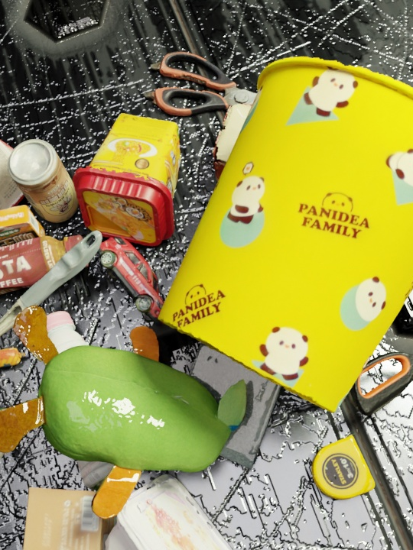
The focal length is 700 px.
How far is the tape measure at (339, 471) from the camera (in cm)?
72.1
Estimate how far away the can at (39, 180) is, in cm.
83.5
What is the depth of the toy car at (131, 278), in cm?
81.1
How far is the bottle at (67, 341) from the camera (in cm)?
77.2
